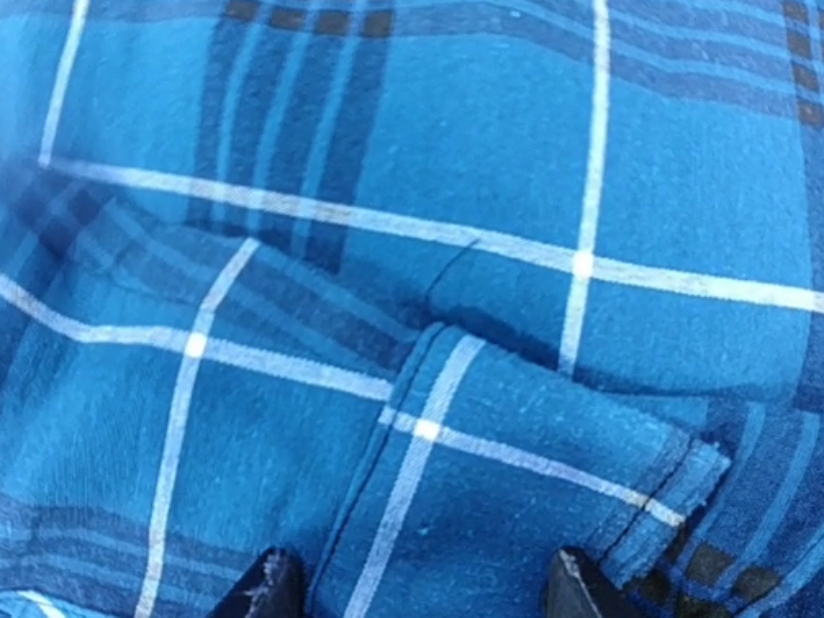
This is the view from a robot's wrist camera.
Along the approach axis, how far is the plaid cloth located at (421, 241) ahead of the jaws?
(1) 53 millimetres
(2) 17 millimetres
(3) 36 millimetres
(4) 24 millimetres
3

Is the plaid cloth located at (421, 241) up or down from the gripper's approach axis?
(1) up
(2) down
1

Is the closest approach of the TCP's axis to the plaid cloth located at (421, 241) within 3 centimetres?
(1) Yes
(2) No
2

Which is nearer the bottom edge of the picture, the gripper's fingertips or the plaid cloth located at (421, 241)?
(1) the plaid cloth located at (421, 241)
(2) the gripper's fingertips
2

